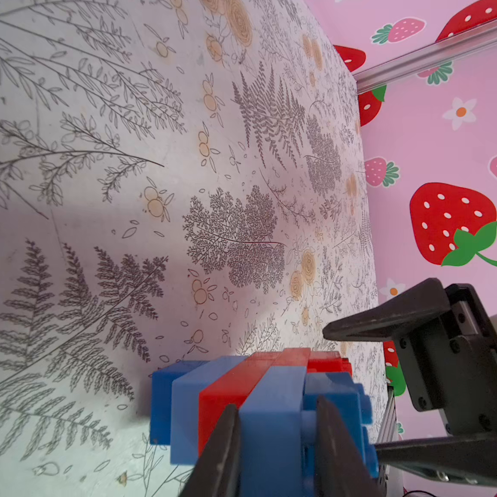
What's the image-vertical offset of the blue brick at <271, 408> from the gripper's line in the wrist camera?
up 13 mm
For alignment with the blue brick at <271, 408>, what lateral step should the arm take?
left 3 mm
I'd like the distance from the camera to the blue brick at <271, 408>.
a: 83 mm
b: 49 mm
a
